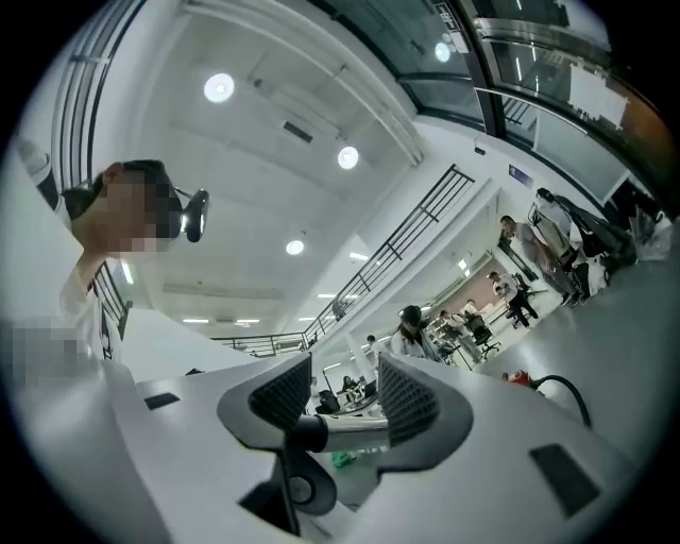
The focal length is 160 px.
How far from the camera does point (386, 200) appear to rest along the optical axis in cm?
462.5

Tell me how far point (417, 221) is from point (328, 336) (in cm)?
450.8

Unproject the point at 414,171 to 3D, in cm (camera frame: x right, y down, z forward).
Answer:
(208.1, -302.2, 395.3)

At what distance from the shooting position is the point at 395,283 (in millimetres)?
3928

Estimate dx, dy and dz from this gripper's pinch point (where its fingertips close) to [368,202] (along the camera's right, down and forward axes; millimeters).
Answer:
(813, -2412, 4758)

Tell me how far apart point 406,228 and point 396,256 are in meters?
0.767

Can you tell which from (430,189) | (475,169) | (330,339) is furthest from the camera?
(330,339)

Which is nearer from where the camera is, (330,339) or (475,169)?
(475,169)

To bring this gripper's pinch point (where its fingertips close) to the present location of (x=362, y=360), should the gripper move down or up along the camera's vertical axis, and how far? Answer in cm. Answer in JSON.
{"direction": "down", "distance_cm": 246.9}

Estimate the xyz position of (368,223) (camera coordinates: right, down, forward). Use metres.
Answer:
(0.819, -1.701, 5.068)

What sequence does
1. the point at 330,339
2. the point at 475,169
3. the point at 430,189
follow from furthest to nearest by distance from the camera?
the point at 330,339 > the point at 430,189 > the point at 475,169

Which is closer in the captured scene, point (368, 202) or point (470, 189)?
point (470, 189)

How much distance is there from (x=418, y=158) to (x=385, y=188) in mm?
1317

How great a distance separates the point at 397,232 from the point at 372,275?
1443 mm

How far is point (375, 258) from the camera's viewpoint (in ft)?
15.554

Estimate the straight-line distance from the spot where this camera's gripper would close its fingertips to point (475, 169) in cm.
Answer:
445.4

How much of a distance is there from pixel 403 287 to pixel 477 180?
3.045 meters

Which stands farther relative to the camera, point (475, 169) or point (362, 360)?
point (362, 360)

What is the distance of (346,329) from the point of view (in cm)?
490.0

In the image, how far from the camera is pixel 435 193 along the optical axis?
3525 millimetres

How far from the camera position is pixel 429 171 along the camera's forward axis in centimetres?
361.6

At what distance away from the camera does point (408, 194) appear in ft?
13.352

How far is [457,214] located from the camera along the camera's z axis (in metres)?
2.904

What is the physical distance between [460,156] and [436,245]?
2.138 m

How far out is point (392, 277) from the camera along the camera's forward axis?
154.47 inches

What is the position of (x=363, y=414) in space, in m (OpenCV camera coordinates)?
(0.252, 1.690, 1.580)
